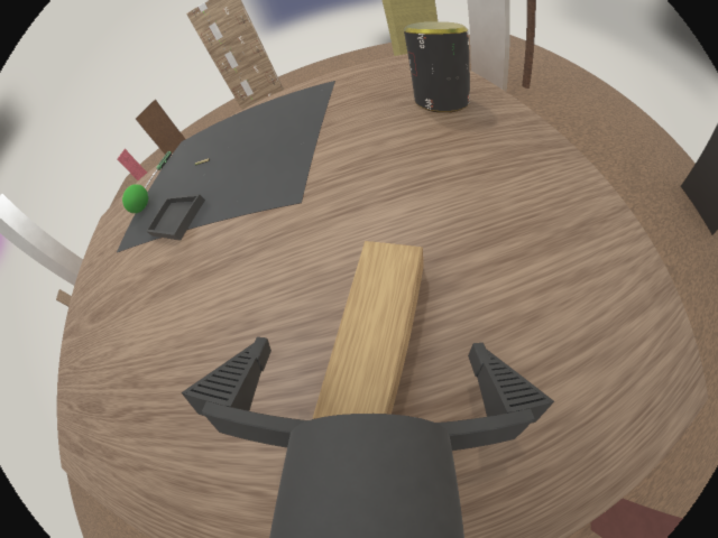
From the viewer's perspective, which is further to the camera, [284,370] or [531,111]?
[531,111]

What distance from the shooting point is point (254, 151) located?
1.037ft

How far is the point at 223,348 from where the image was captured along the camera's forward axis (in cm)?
18.3

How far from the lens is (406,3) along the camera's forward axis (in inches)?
30.04

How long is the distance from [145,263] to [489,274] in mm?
412

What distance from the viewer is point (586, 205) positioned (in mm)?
162

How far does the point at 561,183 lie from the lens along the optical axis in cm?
17.9

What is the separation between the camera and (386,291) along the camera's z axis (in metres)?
0.143

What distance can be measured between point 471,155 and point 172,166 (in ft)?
1.831

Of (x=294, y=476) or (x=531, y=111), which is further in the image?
(x=531, y=111)

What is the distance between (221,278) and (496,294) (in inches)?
9.15

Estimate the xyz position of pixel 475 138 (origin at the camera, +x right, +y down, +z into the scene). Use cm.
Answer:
(12.4, -14.0, 22.8)

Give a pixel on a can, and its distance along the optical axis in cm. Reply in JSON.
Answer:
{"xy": [439, 65], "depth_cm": 20.4}

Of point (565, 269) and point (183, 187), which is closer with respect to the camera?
point (565, 269)

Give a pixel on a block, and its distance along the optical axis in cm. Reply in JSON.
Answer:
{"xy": [373, 332], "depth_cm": 13.4}

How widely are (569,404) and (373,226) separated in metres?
0.196

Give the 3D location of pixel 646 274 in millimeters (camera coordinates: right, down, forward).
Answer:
(250, 4, 118)

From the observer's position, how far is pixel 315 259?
0.659 feet

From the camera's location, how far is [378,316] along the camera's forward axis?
0.138m

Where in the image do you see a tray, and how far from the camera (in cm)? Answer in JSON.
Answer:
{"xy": [174, 215], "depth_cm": 29.6}

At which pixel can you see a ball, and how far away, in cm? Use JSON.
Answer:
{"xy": [135, 198], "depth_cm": 32.2}
